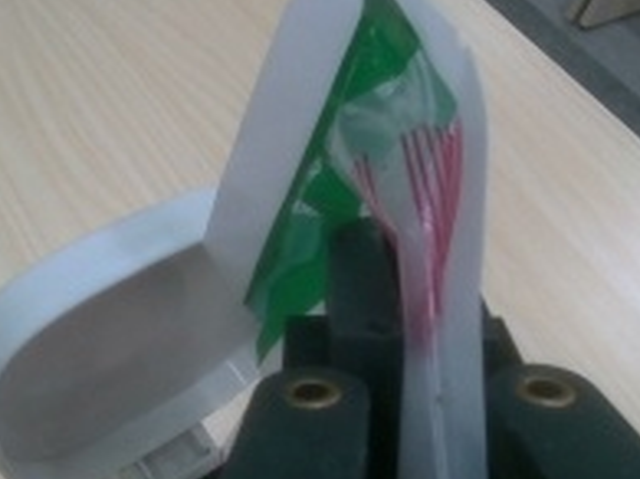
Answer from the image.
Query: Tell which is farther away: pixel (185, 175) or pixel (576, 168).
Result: pixel (576, 168)
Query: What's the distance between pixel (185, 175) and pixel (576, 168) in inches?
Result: The distance is about 9.4 inches.
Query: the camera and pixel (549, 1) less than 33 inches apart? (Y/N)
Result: N.
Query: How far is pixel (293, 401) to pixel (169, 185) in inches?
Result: They're about 12.0 inches apart.
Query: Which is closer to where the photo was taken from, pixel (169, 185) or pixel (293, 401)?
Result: Pixel (293, 401) is the nearer one.
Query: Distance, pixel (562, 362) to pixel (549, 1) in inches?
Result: About 63.5 inches apart.
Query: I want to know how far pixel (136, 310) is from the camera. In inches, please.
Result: Roughly 5.0 inches from the viewpoint.
